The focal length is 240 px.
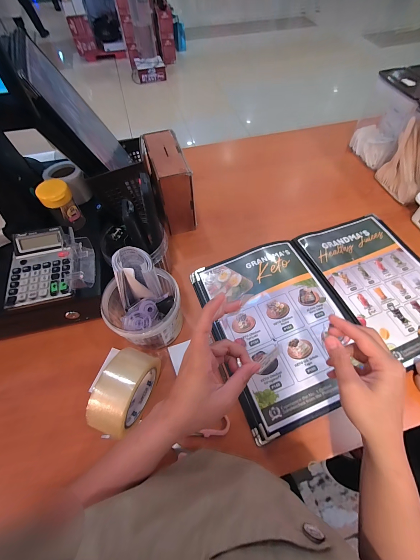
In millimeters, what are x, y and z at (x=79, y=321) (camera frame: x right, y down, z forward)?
(-234, 74, 431)

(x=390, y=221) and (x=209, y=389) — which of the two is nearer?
(x=209, y=389)

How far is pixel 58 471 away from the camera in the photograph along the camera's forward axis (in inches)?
13.42

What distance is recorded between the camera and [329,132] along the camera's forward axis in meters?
0.716

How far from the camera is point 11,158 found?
1.279ft

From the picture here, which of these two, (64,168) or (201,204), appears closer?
(64,168)

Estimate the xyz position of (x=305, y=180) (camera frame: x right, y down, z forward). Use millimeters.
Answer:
(257, -268, 647)

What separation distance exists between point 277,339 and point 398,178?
1.780 ft

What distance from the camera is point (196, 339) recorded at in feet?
0.734

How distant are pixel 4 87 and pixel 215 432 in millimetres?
511

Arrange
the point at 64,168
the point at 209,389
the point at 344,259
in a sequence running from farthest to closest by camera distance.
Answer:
1. the point at 344,259
2. the point at 64,168
3. the point at 209,389

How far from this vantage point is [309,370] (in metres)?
0.392

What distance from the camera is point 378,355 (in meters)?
0.246

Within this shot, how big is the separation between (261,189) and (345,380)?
49.7 centimetres

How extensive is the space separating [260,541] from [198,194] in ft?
1.924

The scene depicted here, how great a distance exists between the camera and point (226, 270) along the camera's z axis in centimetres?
49.7

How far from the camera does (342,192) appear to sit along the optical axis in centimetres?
63.1

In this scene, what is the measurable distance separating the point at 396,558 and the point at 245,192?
622 millimetres

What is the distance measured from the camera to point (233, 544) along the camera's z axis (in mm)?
176

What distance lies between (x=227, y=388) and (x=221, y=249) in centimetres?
34.8

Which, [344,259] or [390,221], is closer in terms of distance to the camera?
[344,259]

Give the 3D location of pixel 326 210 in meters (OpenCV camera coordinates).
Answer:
(0.290, -0.172, 0.598)

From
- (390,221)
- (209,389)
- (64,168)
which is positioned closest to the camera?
(209,389)
